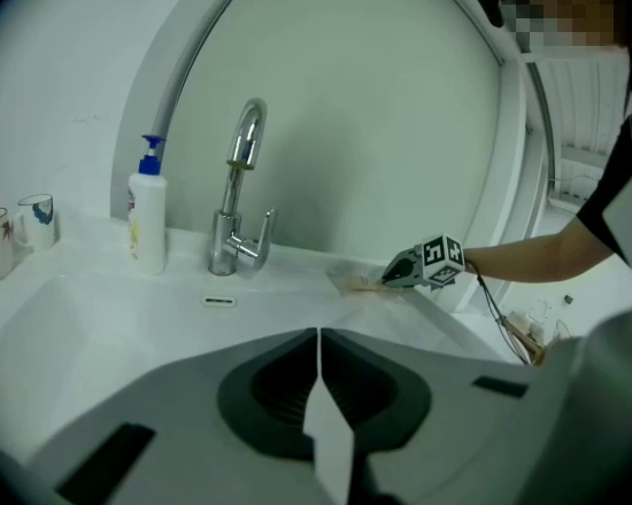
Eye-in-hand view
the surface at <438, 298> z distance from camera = 105.1cm
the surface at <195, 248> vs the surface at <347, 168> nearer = The surface at <195, 248>
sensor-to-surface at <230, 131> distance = 34.7cm
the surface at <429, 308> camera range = 40.3cm
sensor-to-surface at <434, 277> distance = 30.9cm
